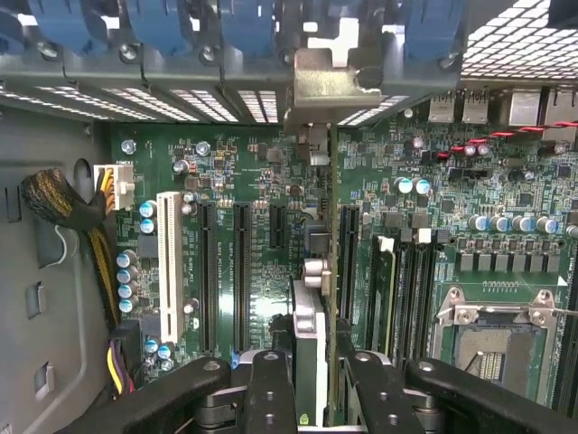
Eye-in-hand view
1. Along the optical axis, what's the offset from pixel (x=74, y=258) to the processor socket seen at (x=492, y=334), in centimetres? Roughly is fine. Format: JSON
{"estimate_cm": 4}
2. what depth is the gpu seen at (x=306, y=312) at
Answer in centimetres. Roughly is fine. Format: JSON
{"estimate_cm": 14}
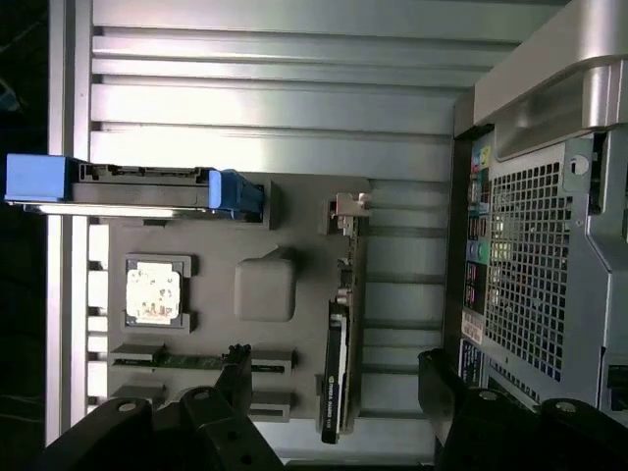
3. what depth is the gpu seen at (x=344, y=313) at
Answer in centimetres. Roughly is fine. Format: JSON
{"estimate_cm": 26}
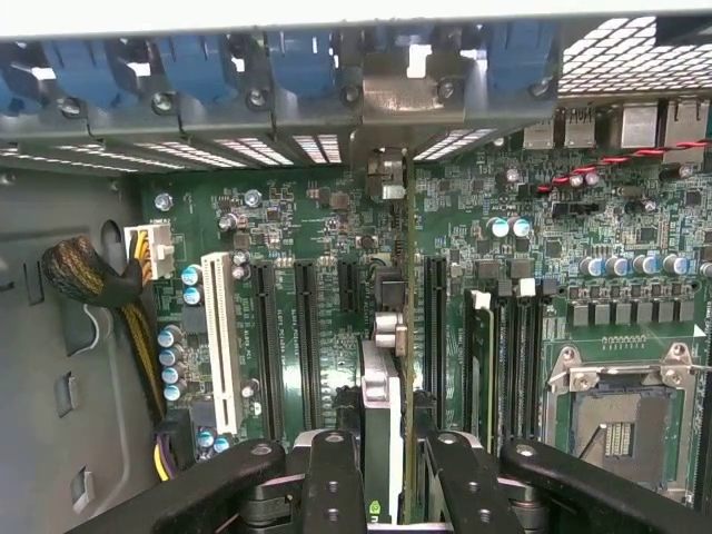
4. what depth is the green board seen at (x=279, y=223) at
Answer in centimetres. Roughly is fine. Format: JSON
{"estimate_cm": 21}
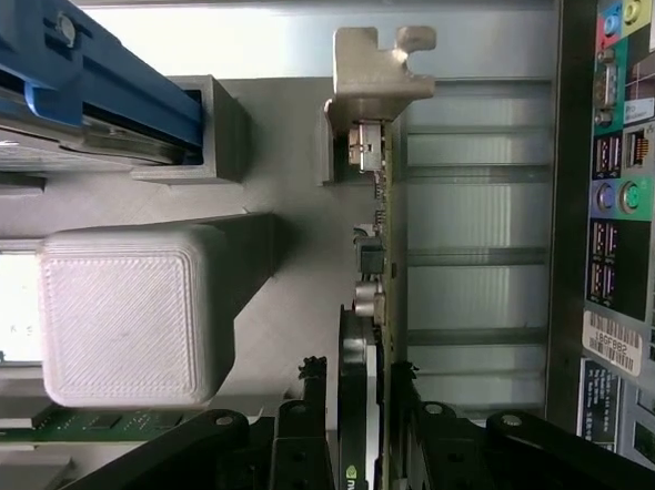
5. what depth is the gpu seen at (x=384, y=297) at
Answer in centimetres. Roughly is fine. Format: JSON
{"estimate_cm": 14}
